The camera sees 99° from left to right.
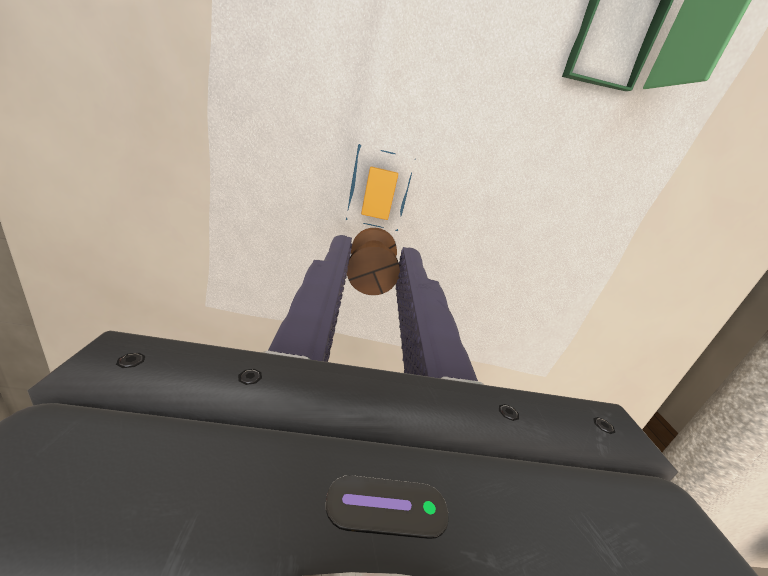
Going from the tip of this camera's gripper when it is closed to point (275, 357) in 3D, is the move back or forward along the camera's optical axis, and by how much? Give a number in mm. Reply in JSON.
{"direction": "back", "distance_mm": 131}

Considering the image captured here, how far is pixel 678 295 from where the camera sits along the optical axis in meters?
0.533

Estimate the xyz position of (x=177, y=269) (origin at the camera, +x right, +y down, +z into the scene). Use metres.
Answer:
(-0.319, -0.029, 0.503)

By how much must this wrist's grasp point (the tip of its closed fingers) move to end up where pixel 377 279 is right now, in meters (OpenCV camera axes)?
(0.002, 0.013, -0.009)

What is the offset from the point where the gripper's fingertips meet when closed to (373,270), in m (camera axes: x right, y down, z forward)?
(0.000, 0.008, -0.011)

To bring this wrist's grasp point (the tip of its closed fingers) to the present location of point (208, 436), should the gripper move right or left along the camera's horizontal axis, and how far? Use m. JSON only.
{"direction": "left", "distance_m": 0.023}

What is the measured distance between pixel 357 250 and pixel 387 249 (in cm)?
1.8

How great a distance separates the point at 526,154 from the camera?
43.4cm

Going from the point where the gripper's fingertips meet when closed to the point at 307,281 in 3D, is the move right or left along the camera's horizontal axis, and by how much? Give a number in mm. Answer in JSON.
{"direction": "left", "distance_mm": 26}

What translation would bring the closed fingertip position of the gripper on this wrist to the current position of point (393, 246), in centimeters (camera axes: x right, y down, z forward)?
(1.3, -1.0, 1.6)

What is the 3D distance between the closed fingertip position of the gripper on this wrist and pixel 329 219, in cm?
27.6

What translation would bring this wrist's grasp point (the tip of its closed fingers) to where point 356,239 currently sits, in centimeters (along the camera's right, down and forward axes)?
(-1.3, -1.5, 1.5)

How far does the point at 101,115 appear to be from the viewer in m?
0.409

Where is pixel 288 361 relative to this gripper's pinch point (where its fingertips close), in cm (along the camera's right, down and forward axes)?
(-1.6, 3.5, -13.1)

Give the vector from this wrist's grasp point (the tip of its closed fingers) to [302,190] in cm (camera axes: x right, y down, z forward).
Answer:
(-10.7, -11.7, 24.4)

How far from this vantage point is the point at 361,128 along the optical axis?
40.5 cm

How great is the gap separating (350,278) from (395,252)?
0.145ft

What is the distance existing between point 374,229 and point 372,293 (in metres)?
0.047

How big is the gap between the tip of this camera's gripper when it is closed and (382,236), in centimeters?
2.1

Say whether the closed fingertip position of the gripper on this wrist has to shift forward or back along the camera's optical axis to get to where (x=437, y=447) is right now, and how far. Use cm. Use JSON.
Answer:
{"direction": "back", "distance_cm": 14.3}
